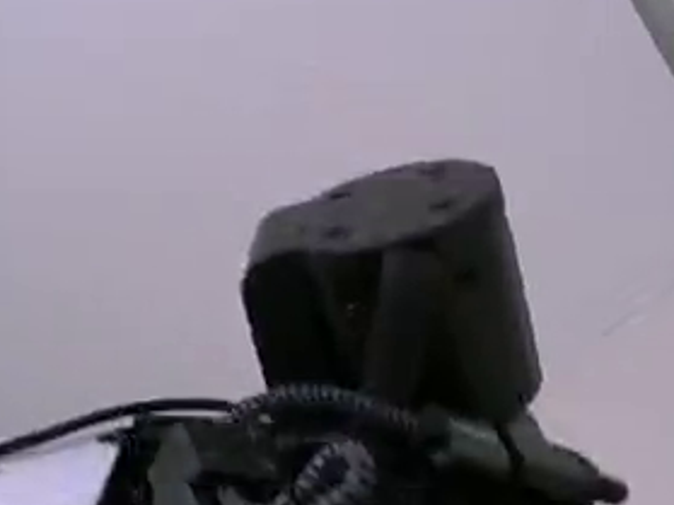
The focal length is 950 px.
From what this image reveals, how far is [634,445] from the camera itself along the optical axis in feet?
2.46

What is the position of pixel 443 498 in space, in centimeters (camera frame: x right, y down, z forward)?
(2.4, 5.7, 22.1)

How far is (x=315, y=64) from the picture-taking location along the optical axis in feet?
2.63

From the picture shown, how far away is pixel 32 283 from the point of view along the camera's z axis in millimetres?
807

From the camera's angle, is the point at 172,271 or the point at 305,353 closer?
the point at 305,353

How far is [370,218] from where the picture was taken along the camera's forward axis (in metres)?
0.24

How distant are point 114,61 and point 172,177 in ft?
0.35

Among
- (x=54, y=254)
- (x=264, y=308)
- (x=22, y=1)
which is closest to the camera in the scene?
(x=264, y=308)

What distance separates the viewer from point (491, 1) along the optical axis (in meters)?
0.82

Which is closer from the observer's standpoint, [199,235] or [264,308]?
[264,308]

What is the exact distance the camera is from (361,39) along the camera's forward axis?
0.80 metres

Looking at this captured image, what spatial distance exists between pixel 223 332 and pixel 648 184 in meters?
0.41

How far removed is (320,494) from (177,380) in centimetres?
70.7

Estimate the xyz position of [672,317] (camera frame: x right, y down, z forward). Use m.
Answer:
(0.298, 0.059, 0.863)

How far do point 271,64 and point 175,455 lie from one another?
646mm

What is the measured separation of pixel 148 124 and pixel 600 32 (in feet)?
1.30

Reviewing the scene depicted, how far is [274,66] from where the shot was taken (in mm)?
797

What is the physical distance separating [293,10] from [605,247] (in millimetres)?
355

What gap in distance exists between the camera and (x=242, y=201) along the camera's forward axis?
2.687 ft

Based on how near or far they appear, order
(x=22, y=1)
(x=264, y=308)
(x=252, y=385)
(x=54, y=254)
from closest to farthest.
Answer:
(x=264, y=308)
(x=22, y=1)
(x=54, y=254)
(x=252, y=385)

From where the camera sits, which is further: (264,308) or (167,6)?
(167,6)

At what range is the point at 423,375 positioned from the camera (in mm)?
231

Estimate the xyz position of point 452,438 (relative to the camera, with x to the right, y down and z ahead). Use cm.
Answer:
(2.6, 4.2, 21.7)
